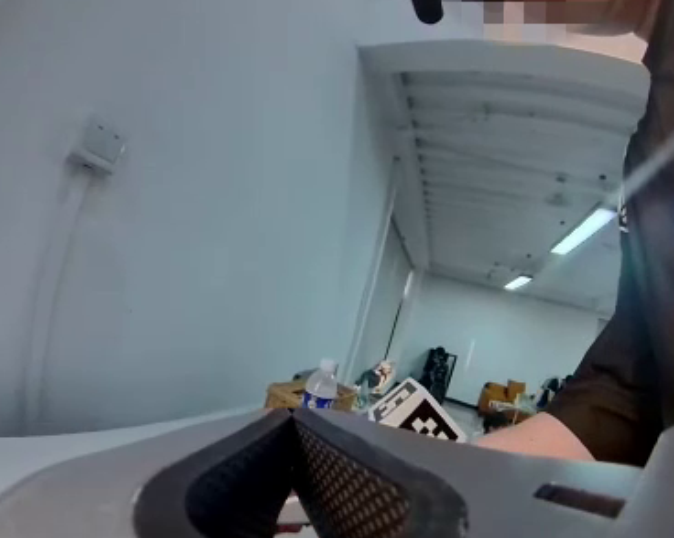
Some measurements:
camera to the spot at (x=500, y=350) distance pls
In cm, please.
479 cm

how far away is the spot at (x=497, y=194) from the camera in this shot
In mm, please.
2727 mm

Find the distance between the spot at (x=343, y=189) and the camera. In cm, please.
140 cm

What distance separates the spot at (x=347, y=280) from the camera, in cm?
172 cm

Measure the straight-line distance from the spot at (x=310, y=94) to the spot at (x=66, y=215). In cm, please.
92 cm

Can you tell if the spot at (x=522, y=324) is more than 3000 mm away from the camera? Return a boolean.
True

